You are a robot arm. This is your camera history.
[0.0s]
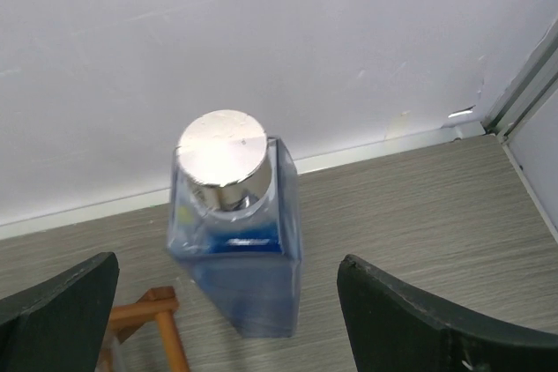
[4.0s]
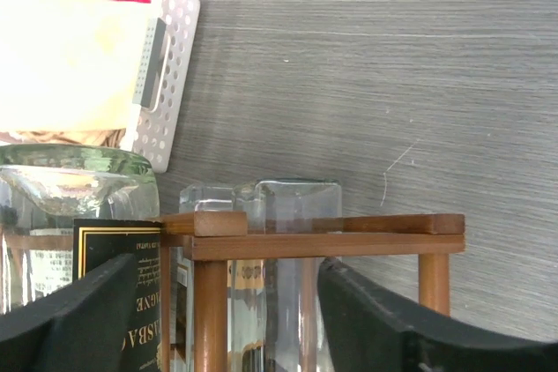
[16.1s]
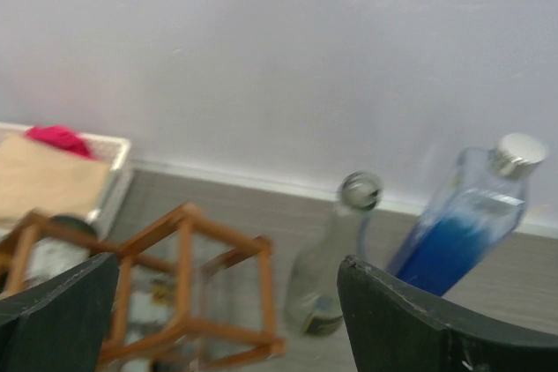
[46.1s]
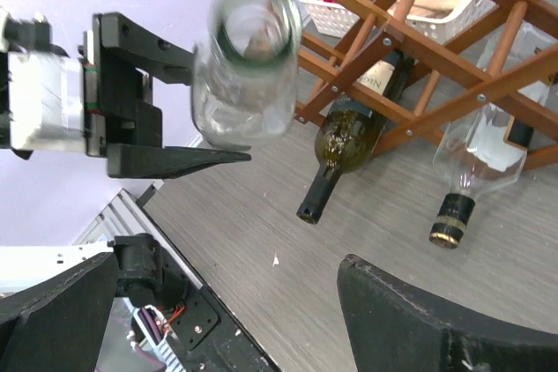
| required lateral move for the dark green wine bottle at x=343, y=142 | right |
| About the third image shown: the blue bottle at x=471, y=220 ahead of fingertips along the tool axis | 0.13 meters |
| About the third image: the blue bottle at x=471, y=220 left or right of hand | right |
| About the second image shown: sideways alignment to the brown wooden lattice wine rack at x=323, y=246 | right 0.04 meters |
